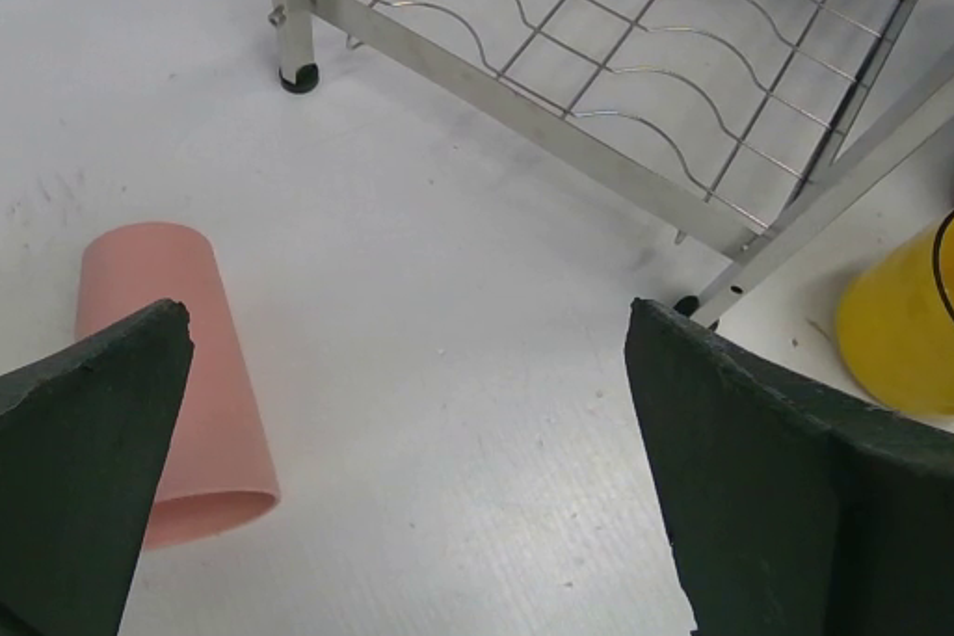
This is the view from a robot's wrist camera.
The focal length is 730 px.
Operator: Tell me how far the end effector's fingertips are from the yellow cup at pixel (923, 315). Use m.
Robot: 0.274 meters.
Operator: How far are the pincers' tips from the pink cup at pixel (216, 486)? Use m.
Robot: 0.159 meters.
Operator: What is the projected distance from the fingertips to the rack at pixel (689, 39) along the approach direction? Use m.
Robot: 0.306 meters.
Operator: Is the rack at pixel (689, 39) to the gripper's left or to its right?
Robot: Right.
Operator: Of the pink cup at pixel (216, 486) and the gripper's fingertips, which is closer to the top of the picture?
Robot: The gripper's fingertips.
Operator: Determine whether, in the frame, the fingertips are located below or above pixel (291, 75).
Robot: Below.
